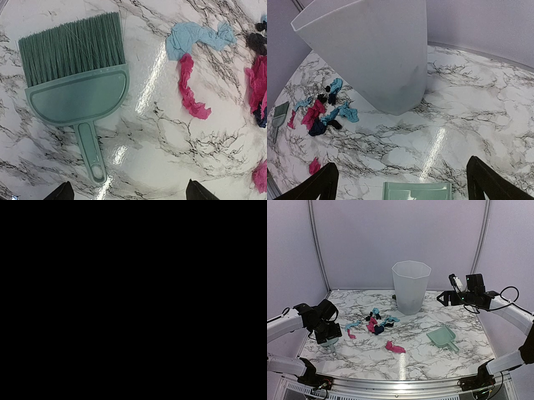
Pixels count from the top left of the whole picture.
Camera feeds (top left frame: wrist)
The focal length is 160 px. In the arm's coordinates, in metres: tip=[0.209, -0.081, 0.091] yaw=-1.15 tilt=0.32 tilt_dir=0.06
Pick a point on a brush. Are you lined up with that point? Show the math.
Brush: at (77, 84)
Where the gripper would land: (121, 147)
Error right in the picture ~ -0.045 m
Error up in the picture ~ 0.073 m
Picture right, in the arm's axes = (cos(yaw), sin(yaw)) = (cos(-1.15), sin(-1.15)) = (0.408, -0.913)
Picture up, in the arm's axes = (-sin(yaw), cos(yaw)) = (0.913, 0.408)
Move = error right * picture right + error up * picture up = -0.045 * (0.408, -0.913) + 0.073 * (0.913, 0.408) = (0.048, 0.071) m
Target = tip + move = (0.209, -0.081) + (0.048, 0.071) = (0.257, -0.010) m
Distance to move = sqrt(0.048**2 + 0.071**2) = 0.086 m
Lined up (within 0.02 m)? 0.086 >= 0.02, so no
